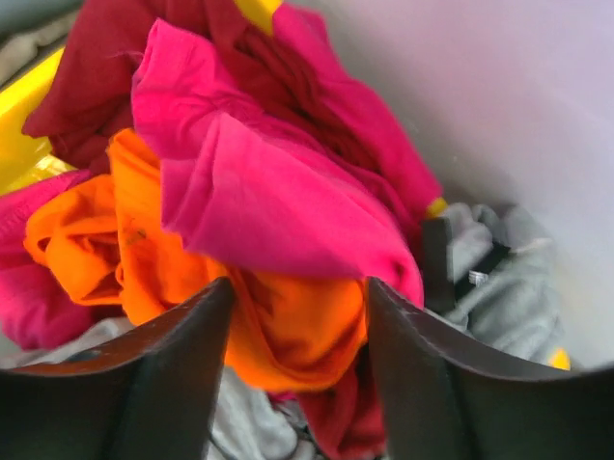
<question>If I drew a straight line from the point at [288, 346] to pixel [527, 349], how long would it be? (in centimeters) A rough figure will do. Answer in a sentence.</question>
<answer>It's about 15 centimetres.</answer>
<question>Distance, pixel [15, 176] to pixel [331, 272]? (in centimeters) A rough figure will do. Tell me briefly.</question>
<answer>Somewhere around 24 centimetres.</answer>
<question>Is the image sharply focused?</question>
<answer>No, the image is rather soft and blurry, particularly around the gripper fingers.</answer>
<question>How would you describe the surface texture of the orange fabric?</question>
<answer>The orange fabric is crumpled, with soft folds and creases.</answer>
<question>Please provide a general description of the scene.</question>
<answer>A pile of crumpled fabric items in bright pink, orange, dark red and grey lies beneath two dark gripper fingers. Parts of something bright yellow are visible around the pile, and a smooth, pale surface fills the upper right.</answer>
<question>please estimate depth for the point at [288, 346]
(in centimeters) A rough figure will do. Tell me briefly.</question>
<answer>About 15 centimetres from the camera.</answer>
<question>What's the distance from my viewpoint to pixel [527, 349]? (in centimeters) A rough figure will do. Answer in a sentence.</question>
<answer>It's about 21 centimetres away.</answer>
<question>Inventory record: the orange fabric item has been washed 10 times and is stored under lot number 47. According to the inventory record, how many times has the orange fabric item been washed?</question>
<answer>10 times</answer>
